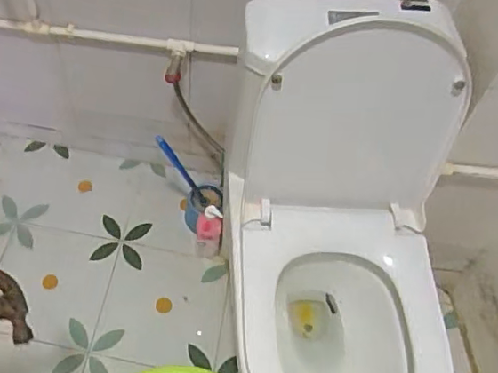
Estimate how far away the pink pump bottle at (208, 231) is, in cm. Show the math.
Opposite edges: (210, 205), (208, 258)
Physical size ~ 13.3 cm
Size in pixels = sqrt((210 - 208)**2 + (258 - 205)**2) = 53 px
Focal length ~ 540 px
Depth = focal length * physical size / size in pixels = 540 * 13.3 / 53 = 135.5 cm
